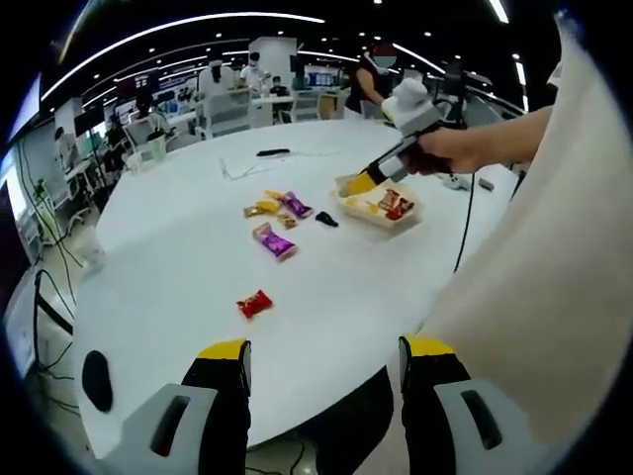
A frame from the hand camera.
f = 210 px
Input: Out of the point at (x=413, y=295) and the point at (x=255, y=136), which one is the farther away?
Output: the point at (x=255, y=136)
Input: I need to know: is the point at (x=253, y=71) nearer the camera than the point at (x=211, y=97) is?
Output: no
Input: Of the two, the point at (x=355, y=150) and the point at (x=231, y=323), which is closest to the camera?
Output: the point at (x=231, y=323)
Input: Estimate the camera's range to the point at (x=361, y=90). Roughly is fine.
Output: 130 centimetres
Input: Straight-line distance, the point at (x=231, y=323) to the point at (x=361, y=90)? Roughly is fine.
Output: 172 centimetres
Input: Checking: how far is the point at (x=253, y=71) from the point at (x=413, y=295)? Roughly is fine.
Output: 436 centimetres
